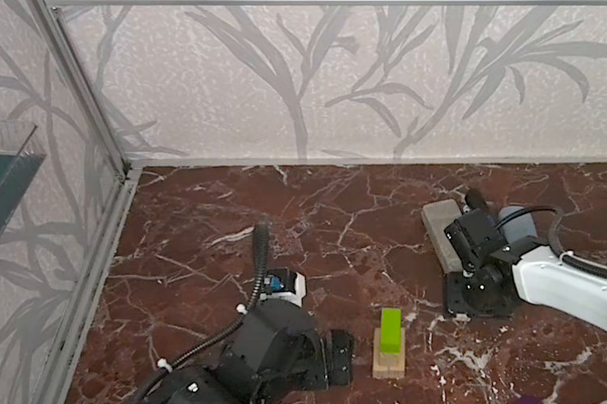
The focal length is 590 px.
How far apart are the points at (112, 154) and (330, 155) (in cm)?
45.9
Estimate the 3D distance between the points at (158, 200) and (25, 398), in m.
0.422
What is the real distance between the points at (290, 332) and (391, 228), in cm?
58.1
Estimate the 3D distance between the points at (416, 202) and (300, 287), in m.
0.493
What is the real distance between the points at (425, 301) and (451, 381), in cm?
15.0
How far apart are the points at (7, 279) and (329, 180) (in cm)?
59.1
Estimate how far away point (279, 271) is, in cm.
69.9
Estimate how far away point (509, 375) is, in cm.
93.8
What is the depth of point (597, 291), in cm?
59.7
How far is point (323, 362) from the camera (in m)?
0.686
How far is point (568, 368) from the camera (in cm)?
94.9
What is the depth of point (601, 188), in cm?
121.0
